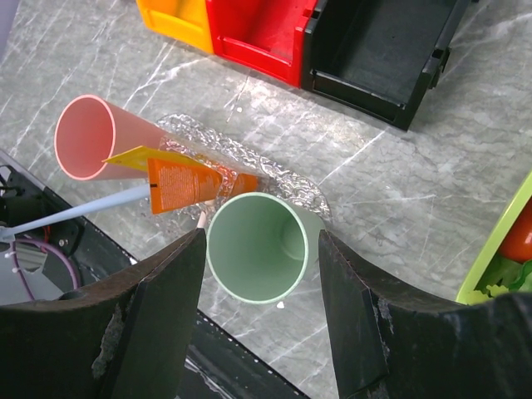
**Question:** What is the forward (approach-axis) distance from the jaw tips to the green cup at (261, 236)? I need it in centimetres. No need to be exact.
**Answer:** 11 centimetres

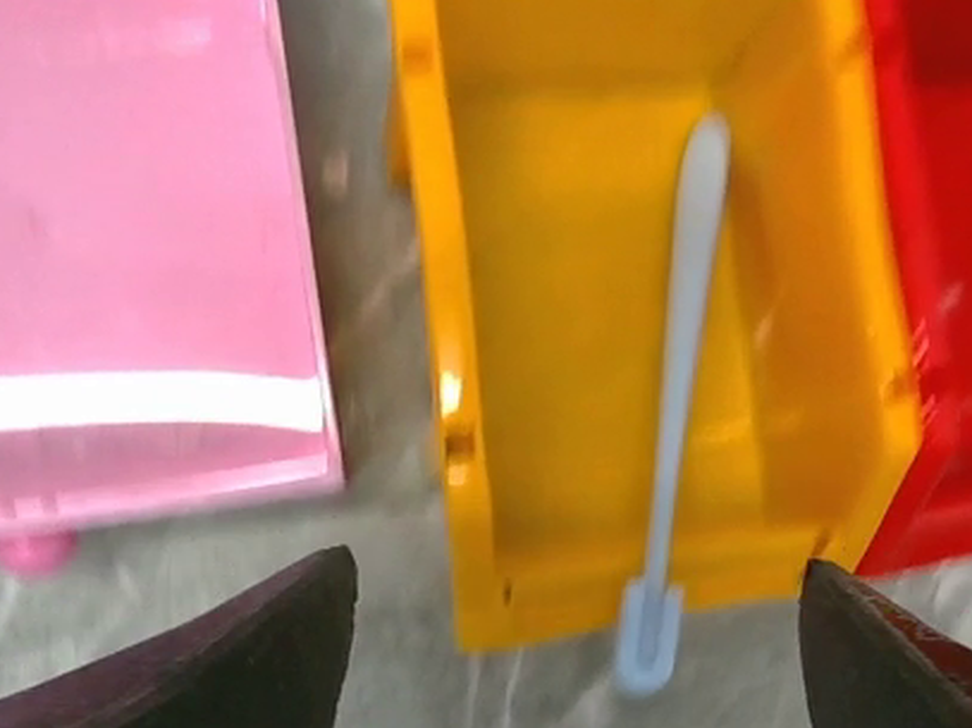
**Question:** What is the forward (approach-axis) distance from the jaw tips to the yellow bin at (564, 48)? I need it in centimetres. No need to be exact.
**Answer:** 18 centimetres

